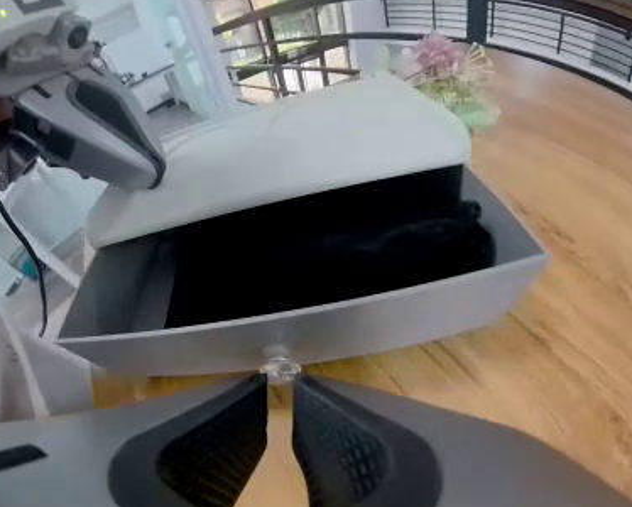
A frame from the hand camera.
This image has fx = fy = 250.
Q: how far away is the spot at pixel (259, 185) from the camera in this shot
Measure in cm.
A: Approximately 13.1 cm.
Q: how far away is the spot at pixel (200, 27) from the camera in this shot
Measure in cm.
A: Approximately 150.8 cm.
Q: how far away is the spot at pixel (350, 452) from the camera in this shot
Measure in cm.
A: Approximately 6.9 cm.
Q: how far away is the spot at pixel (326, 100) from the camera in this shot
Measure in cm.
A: Approximately 18.3 cm.
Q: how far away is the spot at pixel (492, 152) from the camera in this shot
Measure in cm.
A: Approximately 23.8 cm.
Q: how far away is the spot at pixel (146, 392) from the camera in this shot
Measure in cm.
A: Approximately 14.6 cm.
